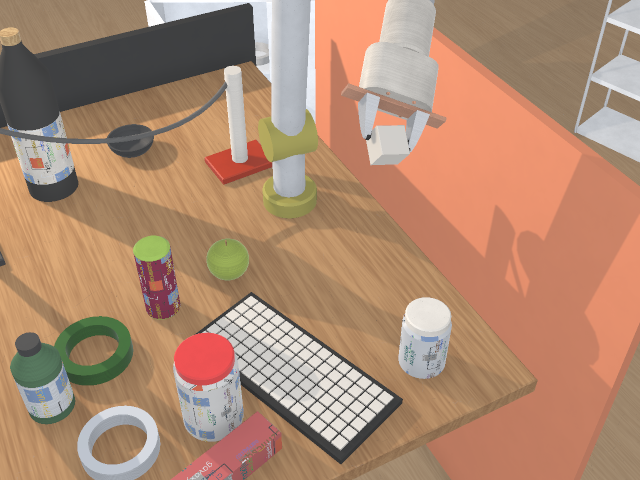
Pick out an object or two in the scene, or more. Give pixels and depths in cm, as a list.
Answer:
- bowl (130, 146): 154.0 cm
- bottle (41, 380): 102.5 cm

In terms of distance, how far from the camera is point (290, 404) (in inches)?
42.91

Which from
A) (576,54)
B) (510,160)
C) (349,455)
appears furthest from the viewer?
(576,54)

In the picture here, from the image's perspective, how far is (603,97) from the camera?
3.22 meters

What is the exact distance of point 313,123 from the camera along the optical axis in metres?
1.30

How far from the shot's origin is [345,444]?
1044mm

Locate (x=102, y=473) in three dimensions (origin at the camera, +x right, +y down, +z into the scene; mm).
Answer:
(-274, 295, 1005)

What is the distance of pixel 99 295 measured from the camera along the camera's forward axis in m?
1.26

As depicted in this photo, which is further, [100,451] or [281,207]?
[281,207]

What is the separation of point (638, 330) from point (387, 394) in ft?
1.30

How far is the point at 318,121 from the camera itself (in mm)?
1991

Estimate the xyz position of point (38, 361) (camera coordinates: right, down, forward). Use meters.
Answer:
(-0.361, 0.156, 1.020)

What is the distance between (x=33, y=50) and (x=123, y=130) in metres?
2.22

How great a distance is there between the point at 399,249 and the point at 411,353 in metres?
0.27

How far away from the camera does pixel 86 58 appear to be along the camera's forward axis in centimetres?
158.8

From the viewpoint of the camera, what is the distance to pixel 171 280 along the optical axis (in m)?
1.18

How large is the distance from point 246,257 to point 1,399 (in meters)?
0.41

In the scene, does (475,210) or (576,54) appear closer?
(475,210)
